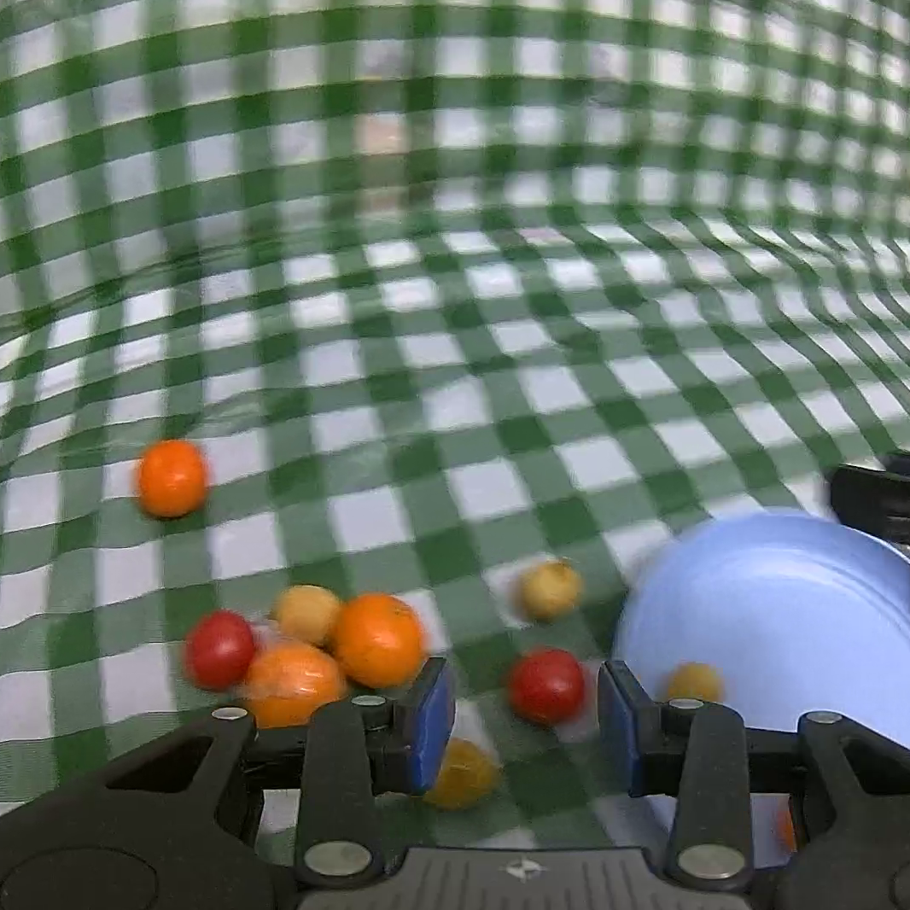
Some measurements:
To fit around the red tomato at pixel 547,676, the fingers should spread 3.0 cm.
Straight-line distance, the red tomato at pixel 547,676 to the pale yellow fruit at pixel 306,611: 10.1 cm.
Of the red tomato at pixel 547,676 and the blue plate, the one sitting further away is the blue plate.
